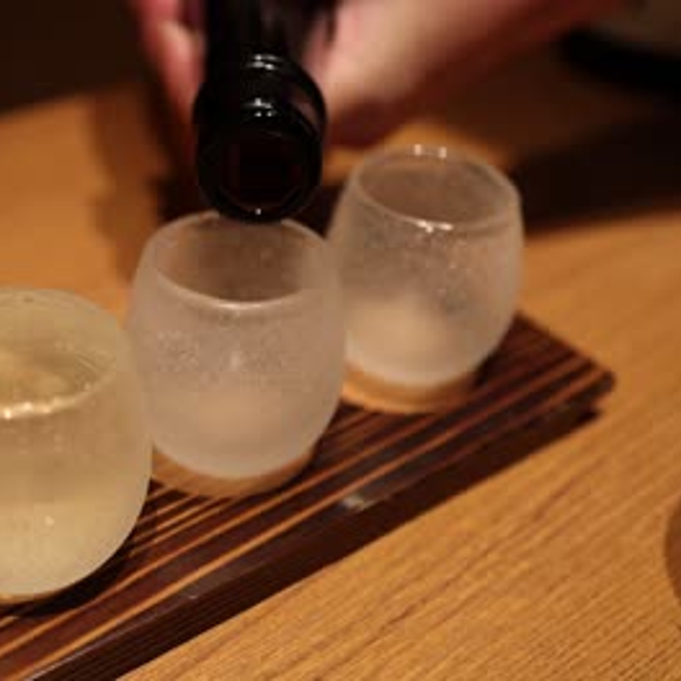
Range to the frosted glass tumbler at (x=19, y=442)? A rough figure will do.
33 cm.
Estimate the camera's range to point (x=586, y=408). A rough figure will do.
44 cm.
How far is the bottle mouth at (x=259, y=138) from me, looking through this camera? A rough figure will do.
36 cm.
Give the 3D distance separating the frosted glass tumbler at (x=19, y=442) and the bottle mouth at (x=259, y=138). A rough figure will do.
8 cm.
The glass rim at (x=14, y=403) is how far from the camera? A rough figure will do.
34 cm.
